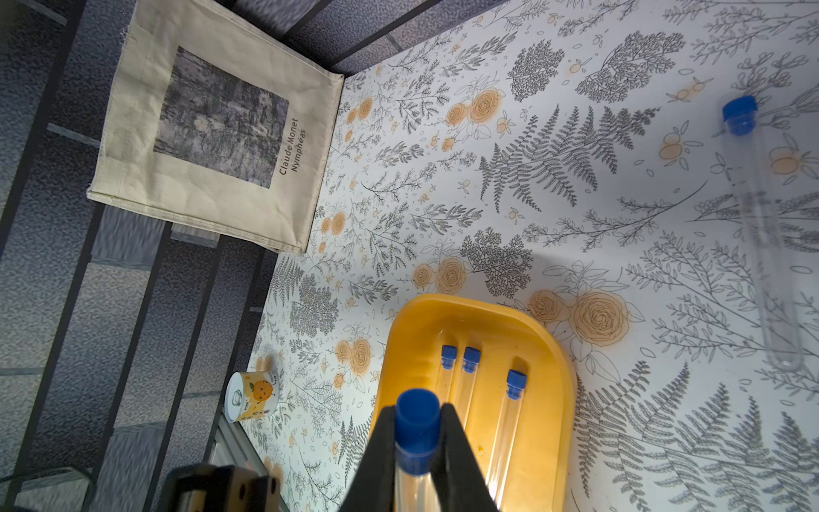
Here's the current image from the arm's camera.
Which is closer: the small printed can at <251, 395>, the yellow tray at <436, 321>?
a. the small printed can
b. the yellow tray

b

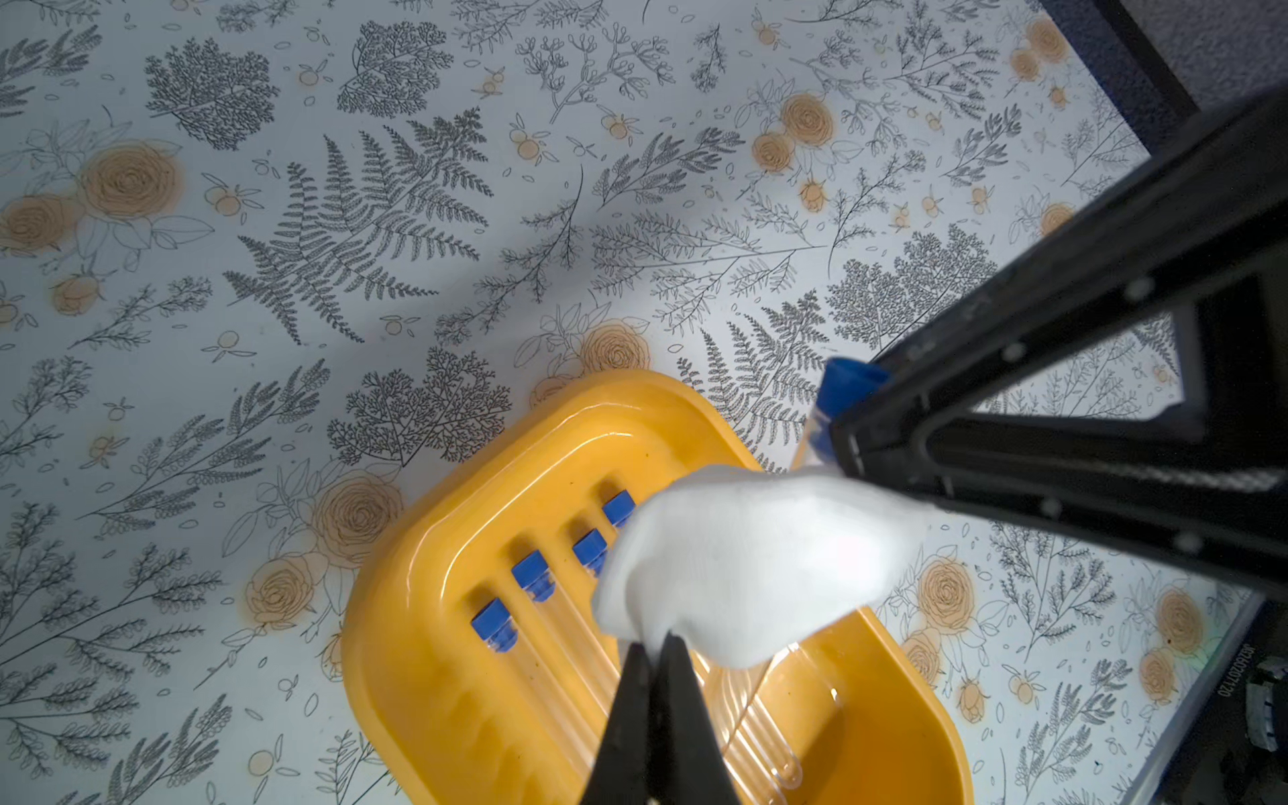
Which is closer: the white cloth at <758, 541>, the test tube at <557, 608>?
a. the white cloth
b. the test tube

a

